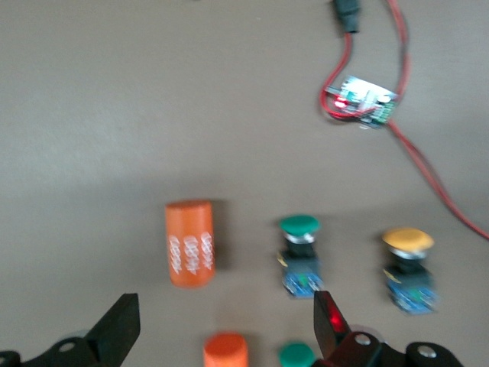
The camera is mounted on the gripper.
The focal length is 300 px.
Relative to the yellow button seen at (409, 267), is a leftward gripper move in the camera view a move toward or away from it?
Answer:
away from
After releasing the yellow button seen at (409, 267), which way in the camera image should the wrist move to get to the green button seen at (299, 256), left or right?
Answer:
left
Would a sideways shift to the camera's right take the gripper away from or toward the green button seen at (299, 256)?
Answer:
toward
